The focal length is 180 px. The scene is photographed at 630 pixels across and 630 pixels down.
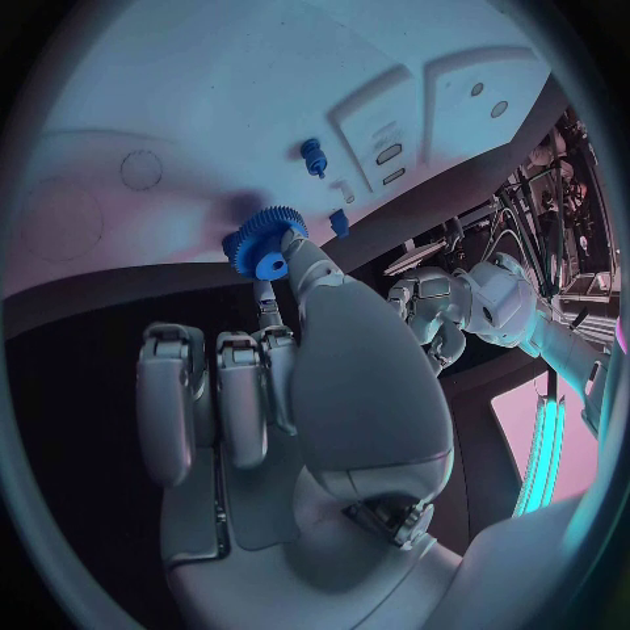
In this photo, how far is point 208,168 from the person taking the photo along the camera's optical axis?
3.20 inches

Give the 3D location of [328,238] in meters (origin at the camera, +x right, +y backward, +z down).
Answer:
(0.030, -0.272, -0.099)

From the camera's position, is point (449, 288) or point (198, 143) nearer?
point (198, 143)

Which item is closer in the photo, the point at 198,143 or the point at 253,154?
the point at 198,143

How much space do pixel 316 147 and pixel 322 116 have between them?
0.02 metres

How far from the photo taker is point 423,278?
0.650ft

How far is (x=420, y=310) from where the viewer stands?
20.9 cm

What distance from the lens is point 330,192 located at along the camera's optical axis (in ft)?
0.52

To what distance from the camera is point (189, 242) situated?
133 mm

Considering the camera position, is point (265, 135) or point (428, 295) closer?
point (265, 135)

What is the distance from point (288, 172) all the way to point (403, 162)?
0.361 feet

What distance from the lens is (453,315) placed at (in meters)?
0.19

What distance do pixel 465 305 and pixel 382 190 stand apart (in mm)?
164

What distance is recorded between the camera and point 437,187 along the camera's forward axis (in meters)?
0.21

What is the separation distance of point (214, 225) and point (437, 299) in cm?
26.1

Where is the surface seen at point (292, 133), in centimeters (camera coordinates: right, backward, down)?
(-1.1, -8.5, -8.8)

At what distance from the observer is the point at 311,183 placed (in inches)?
5.40

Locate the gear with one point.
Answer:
(267, 240)

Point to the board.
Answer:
(171,118)
